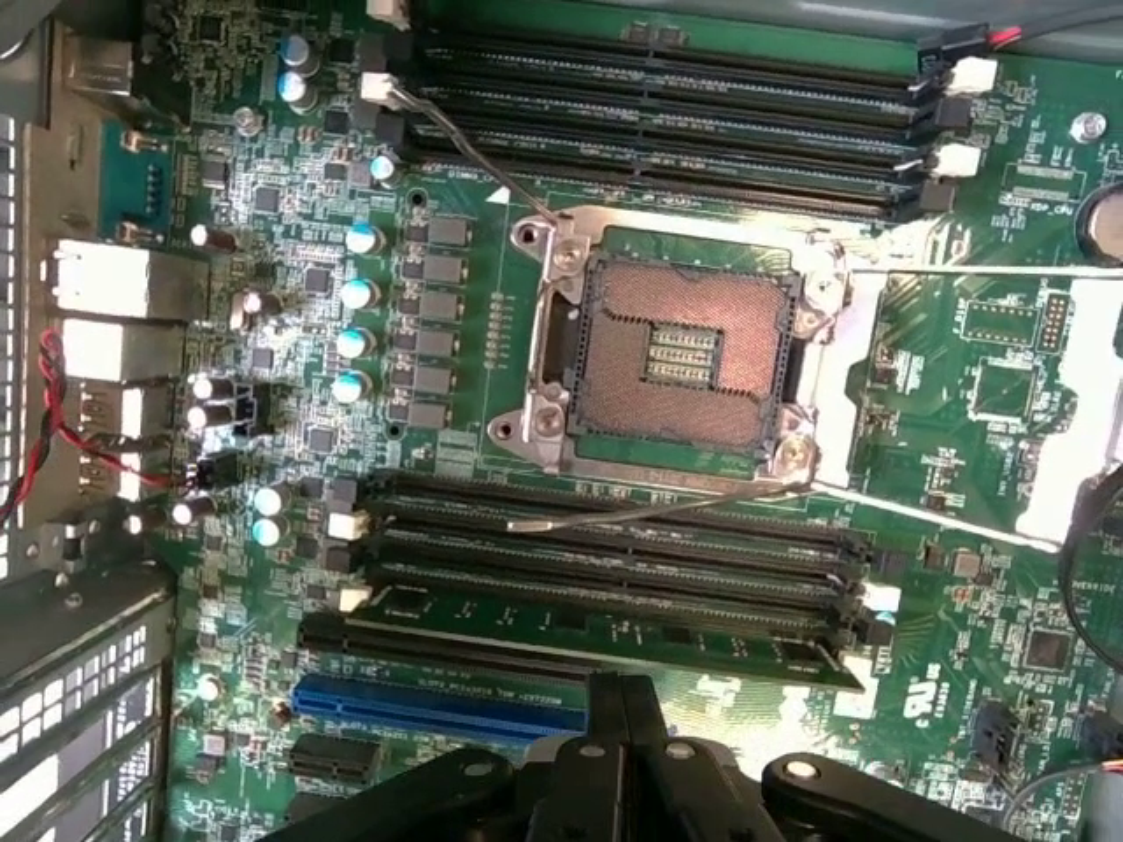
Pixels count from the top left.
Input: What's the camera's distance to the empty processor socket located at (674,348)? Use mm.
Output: approximately 197 mm
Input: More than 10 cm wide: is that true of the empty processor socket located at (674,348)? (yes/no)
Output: no
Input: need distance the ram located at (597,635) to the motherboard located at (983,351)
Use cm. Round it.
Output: approximately 14 cm
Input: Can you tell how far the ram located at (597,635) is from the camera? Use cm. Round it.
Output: approximately 19 cm
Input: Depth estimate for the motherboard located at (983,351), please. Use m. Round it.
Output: approximately 0.19 m
